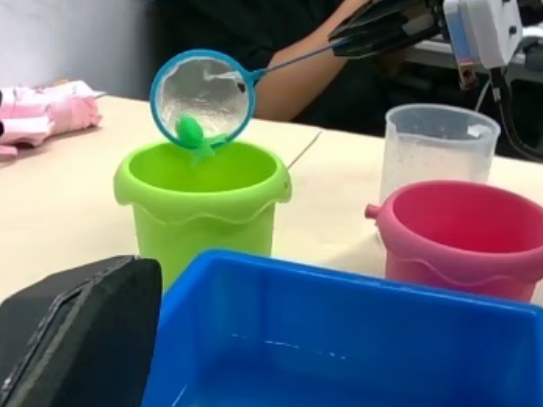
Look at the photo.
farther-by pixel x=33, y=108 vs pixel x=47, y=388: 0.647 m
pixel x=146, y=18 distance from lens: 1.024 m
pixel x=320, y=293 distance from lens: 0.330 m
